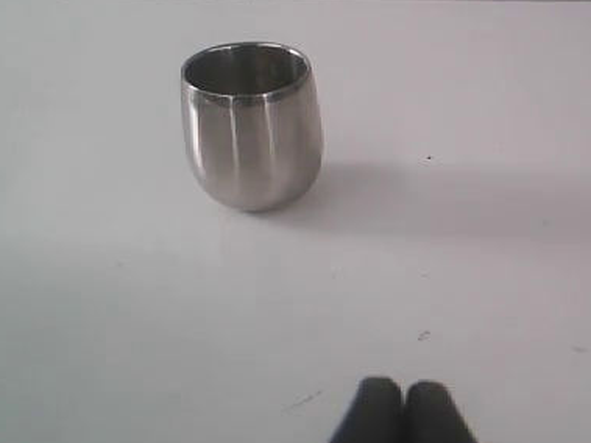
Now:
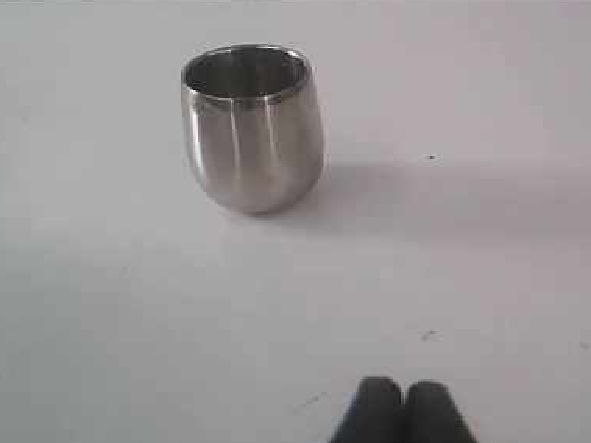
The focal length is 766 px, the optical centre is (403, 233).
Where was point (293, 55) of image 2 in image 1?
[294, 53]
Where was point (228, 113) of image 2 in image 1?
[227, 110]
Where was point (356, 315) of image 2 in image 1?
[352, 315]
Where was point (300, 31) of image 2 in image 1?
[299, 29]
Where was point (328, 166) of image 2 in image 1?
[326, 164]
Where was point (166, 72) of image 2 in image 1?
[164, 68]
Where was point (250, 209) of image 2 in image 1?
[248, 207]
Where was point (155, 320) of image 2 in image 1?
[151, 316]
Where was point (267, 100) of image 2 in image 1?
[266, 98]
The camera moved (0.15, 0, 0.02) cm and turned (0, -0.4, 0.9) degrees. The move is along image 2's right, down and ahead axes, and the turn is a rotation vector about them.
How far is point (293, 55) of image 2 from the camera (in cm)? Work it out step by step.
In image 1: (294, 53)
Lens distortion: small
Without the rotation = (294, 53) rotated by (0, 0.4, -0.9) degrees = (297, 55)
Disparity in x = 297 - 293 = 4 px, too small to triangulate
Depth by eye ~ 42.8 cm
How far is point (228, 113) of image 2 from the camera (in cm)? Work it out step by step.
In image 1: (227, 110)
Lens distortion: small
Without the rotation = (227, 110) rotated by (0, 0.4, -0.9) degrees = (231, 113)
Disparity in x = 231 - 228 = 3 px, too small to triangulate
Depth by eye ~ 38.8 cm
